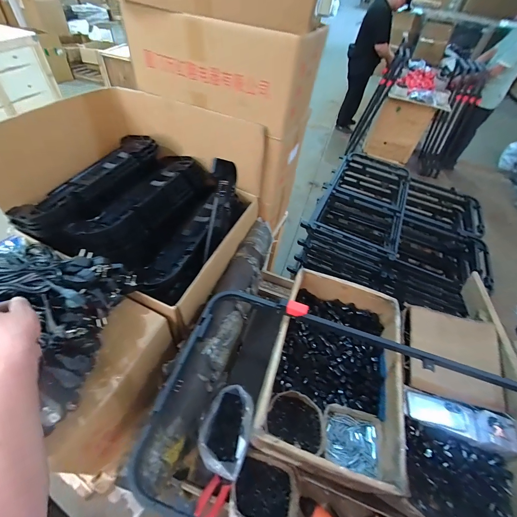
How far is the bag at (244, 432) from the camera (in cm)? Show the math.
Endpoints: (241, 386), (212, 473)
True size ≈ 24.1 cm
Size in the image = √((241 - 212)² + (473 - 386)²) = 92 px
Focal length ≈ 260 px
Depth = focal length × true size / size in the image = 260 × 24.1 / 92 = 68.1 cm
